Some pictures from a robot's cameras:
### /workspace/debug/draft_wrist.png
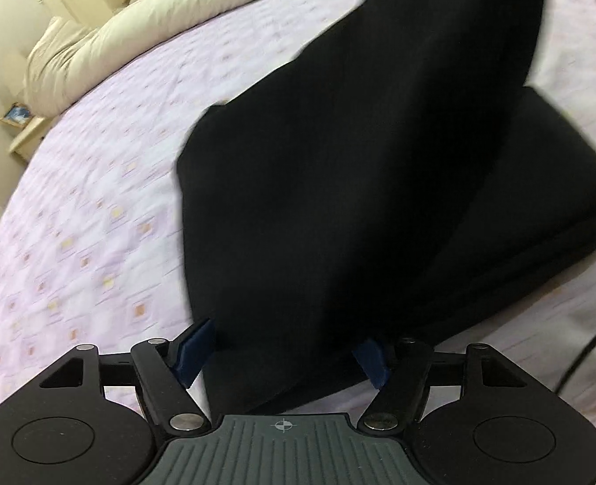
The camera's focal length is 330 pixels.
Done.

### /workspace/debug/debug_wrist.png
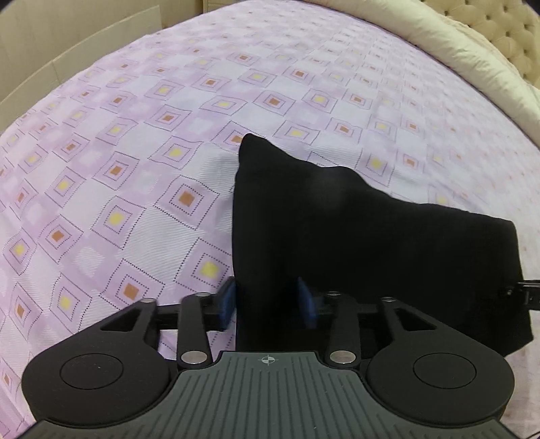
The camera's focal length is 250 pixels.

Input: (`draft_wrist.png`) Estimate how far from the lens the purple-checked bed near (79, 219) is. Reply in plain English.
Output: 28.9 centimetres, roughly.
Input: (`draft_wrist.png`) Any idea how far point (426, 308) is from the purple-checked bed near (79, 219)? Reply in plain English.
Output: Around 33.3 centimetres, point to point.
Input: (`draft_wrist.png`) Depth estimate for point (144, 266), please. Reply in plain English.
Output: Roughly 20.4 centimetres from the viewpoint.
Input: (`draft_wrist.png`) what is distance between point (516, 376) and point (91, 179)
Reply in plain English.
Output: Somewhere around 42.9 centimetres.
